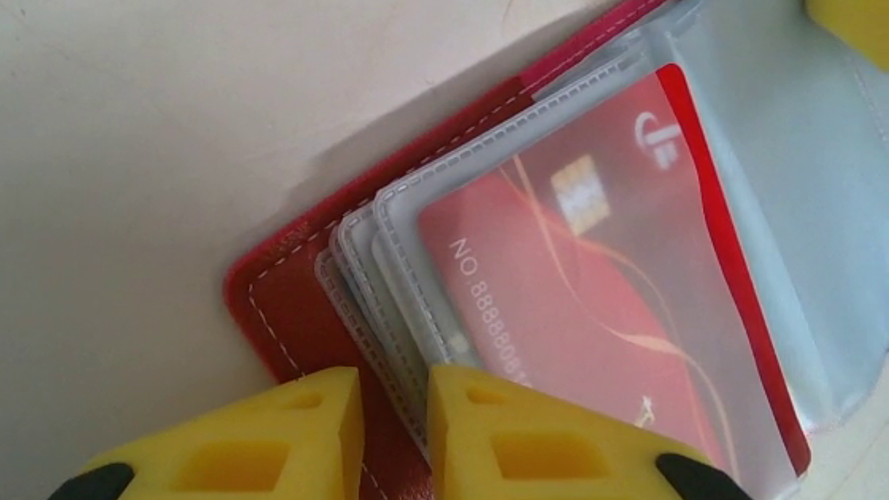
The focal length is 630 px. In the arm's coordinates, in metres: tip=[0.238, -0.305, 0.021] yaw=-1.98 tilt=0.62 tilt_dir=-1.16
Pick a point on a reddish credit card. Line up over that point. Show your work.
Reddish credit card: pixel (577, 262)
Going straight down, the gripper lands at: (392, 394)
Offset right in the image ≈ 0.029 m
Offset up in the image ≈ 0.019 m
Image right, in the arm's axes = (cos(yaw), sin(yaw)) = (cos(-1.98), sin(-1.98)) = (-0.398, -0.917)
Image up, in the arm's axes = (-sin(yaw), cos(yaw)) = (0.917, -0.398)
Move = offset right × image right + offset up × image up = 0.029 × (-0.398, -0.917) + 0.019 × (0.917, -0.398) = (0.006, -0.034) m
Goal = tip + move = (0.238, -0.305) + (0.006, -0.034) = (0.244, -0.339) m
Length of the move = √(0.006² + (-0.034)²) = 0.035 m
Already lined up (within 0.02 m)? 0.035 ≥ 0.02, so no
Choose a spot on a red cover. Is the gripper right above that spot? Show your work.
Red cover: pixel (277, 299)
Going straight down, the gripper lands at: (392, 394)
Offset right in the image ≈ -0.016 m
Offset up in the image ≈ 0.016 m
Image right, in the arm's axes = (cos(yaw), sin(yaw)) = (cos(-1.98), sin(-1.98)) = (-0.398, -0.917)
Image up, in the arm's axes = (-sin(yaw), cos(yaw)) = (0.917, -0.398)
Move = offset right × image right + offset up × image up = -0.016 × (-0.398, -0.917) + 0.016 × (0.917, -0.398) = (0.021, 0.008) m
Goal = tip + move = (0.238, -0.305) + (0.021, 0.008) = (0.259, -0.297) m
Length of the move = √(0.021² + 0.008²) = 0.022 m
Lined up (within 0.02 m)? 0.022 ≥ 0.02, so no
